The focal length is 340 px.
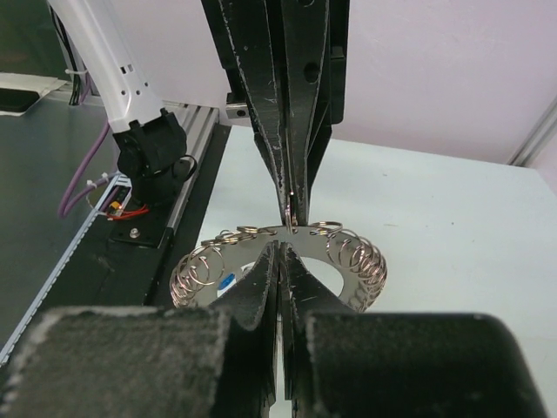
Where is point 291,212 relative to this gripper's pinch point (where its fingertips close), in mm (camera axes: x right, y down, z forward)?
(6, -16, 35)

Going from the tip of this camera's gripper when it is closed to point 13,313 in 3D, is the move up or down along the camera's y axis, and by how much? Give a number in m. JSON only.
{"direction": "down", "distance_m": 0.104}

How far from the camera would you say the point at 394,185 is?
0.658 m

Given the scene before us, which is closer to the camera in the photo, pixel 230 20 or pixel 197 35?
pixel 230 20

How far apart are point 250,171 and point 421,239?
0.324m

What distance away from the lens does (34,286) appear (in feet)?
1.392

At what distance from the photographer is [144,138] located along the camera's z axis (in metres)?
0.439

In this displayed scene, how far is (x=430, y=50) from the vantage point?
0.653 meters

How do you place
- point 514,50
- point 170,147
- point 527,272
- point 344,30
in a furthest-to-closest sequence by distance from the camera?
point 514,50 > point 527,272 > point 170,147 > point 344,30

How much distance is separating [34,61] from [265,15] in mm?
948

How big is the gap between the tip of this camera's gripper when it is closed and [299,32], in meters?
0.101

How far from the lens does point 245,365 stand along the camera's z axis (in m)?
0.051

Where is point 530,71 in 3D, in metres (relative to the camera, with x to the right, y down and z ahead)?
(0.491, -0.276, 0.666)

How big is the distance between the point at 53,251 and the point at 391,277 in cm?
48.1

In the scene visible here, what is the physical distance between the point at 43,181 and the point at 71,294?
0.242 metres

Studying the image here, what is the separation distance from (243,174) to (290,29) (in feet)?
1.564

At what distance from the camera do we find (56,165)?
0.584 metres

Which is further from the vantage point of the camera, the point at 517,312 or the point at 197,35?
the point at 197,35

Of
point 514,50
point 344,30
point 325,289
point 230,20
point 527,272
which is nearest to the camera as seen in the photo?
point 325,289

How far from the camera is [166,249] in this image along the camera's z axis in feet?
1.610

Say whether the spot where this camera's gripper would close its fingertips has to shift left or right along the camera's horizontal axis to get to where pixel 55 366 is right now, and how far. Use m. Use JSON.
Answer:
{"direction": "left", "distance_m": 0.020}

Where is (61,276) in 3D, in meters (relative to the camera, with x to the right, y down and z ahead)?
(-0.285, 0.084, 0.435)

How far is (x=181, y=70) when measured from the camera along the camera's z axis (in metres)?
0.719

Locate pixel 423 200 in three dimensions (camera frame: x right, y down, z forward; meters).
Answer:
(0.265, -0.020, 0.638)

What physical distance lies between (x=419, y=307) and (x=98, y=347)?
1.653ft

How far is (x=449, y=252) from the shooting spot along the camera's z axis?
0.554m

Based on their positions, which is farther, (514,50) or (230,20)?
(514,50)
